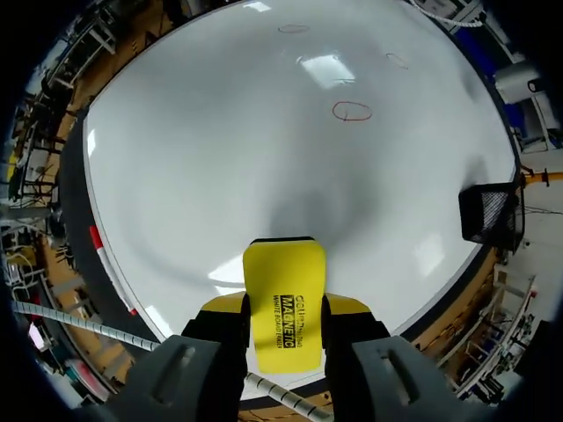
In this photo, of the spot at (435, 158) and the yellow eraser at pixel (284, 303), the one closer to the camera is the yellow eraser at pixel (284, 303).
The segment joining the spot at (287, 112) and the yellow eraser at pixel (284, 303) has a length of 17 cm.
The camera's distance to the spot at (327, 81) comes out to 16 cm.
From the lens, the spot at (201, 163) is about 16 cm away.
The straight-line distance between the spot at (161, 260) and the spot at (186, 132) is 14 cm.
